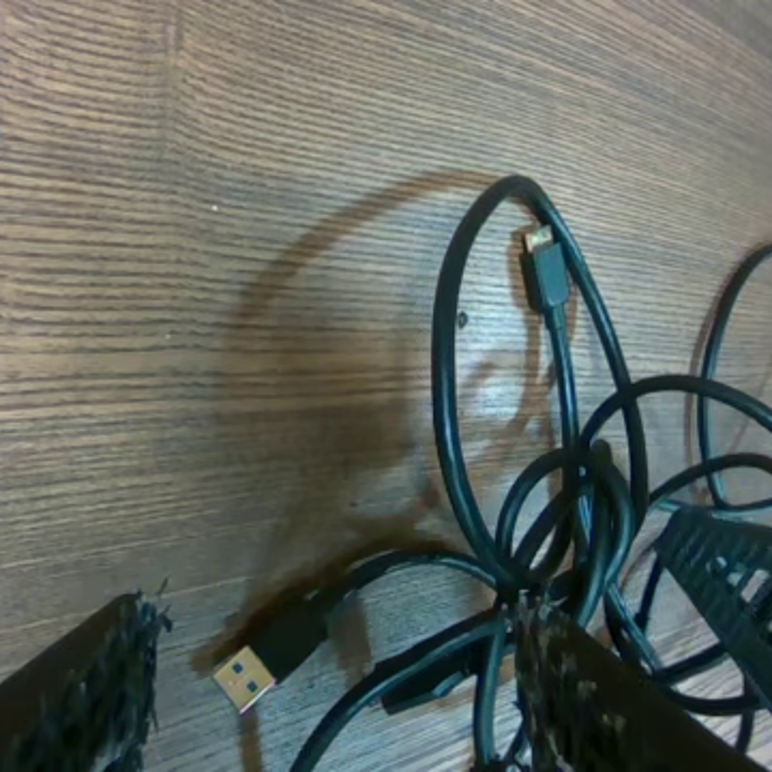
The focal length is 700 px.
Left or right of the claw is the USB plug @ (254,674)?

left

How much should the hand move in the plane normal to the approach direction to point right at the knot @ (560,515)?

7.0 cm right, 6.5 cm down

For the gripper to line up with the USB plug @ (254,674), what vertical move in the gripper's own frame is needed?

7.7 cm down

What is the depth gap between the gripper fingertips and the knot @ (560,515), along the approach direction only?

approx. 11.5 cm

